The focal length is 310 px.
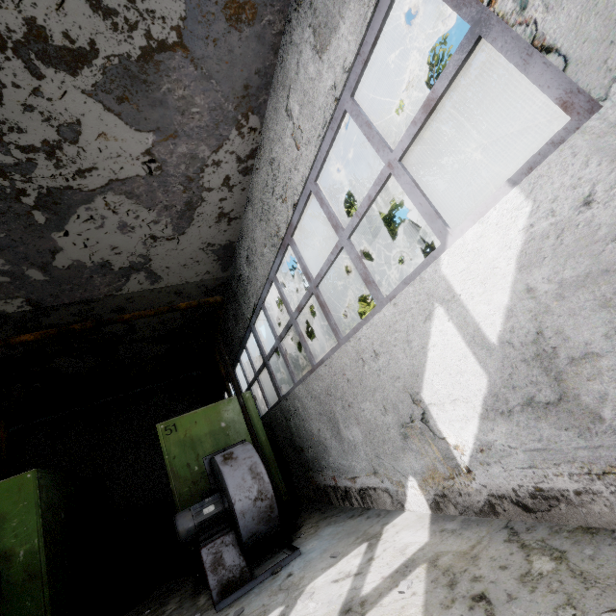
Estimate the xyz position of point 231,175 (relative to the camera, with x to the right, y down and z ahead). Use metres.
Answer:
(-1.63, -2.82, 6.57)

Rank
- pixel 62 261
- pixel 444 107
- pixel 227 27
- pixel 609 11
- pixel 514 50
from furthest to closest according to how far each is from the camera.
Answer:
pixel 444 107, pixel 62 261, pixel 227 27, pixel 514 50, pixel 609 11

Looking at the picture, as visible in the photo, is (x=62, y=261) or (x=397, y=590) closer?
(x=397, y=590)

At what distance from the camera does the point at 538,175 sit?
7.65 ft

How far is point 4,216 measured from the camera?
5328 mm

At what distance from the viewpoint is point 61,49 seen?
151 inches

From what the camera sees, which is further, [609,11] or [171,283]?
[171,283]

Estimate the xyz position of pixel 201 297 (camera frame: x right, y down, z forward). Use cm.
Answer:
(-359, -34, 1039)

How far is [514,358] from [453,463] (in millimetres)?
1639

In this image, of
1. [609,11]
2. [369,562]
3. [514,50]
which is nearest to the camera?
[609,11]

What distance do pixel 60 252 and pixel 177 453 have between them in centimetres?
484

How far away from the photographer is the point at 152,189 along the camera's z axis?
19.9 ft

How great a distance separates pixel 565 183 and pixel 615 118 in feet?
1.35

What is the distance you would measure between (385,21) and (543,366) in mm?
3760

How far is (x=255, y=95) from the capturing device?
17.5 feet

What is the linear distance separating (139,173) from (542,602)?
7.40m

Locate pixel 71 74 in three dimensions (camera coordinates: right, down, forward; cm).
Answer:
(-314, -310, 409)

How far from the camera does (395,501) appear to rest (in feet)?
15.9

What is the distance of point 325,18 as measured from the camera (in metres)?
3.86

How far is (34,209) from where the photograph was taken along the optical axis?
214 inches

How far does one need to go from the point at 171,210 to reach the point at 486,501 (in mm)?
7307

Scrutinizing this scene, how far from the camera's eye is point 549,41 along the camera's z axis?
2115 mm

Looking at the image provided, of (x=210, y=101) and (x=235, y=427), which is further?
(x=235, y=427)
